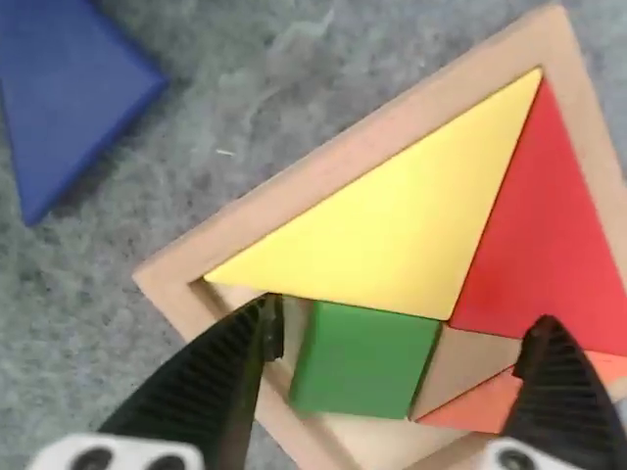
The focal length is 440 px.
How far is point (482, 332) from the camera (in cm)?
13.4
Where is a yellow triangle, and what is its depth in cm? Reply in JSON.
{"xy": [390, 244], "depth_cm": 12.1}
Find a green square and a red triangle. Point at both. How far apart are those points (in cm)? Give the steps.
Green square: at (364, 357), depth ≈ 13.2 cm
Red triangle: at (543, 259), depth ≈ 12.8 cm
Gap in the image plane ≈ 5.9 cm
Depth gap = 13.2 - 12.8 = 0.4 cm
Total distance = √(gap in the image plane² + depth gap²) = √(5.9² + 0.4²) = 5.9 cm
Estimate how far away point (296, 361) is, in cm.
13.6
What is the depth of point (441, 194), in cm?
11.8
